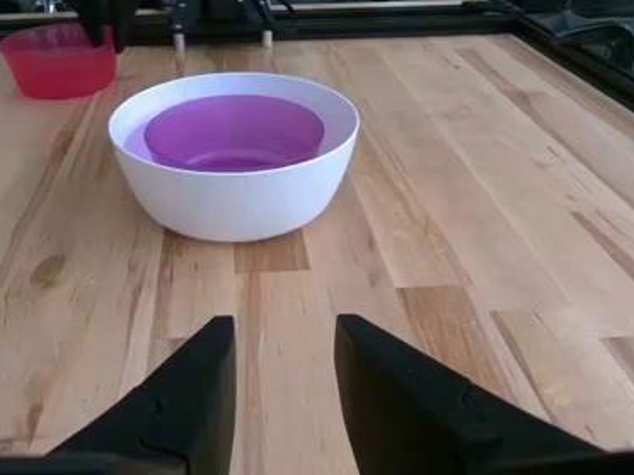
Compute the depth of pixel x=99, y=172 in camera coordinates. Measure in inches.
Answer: 16.1 inches.
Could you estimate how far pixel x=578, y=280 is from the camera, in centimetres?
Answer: 33.7 centimetres.
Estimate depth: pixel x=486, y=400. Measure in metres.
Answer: 0.073 metres.
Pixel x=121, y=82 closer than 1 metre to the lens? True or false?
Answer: True.
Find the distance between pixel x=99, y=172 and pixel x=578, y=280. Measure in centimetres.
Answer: 33.1 centimetres.
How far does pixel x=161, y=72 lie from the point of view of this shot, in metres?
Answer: 0.595 metres.
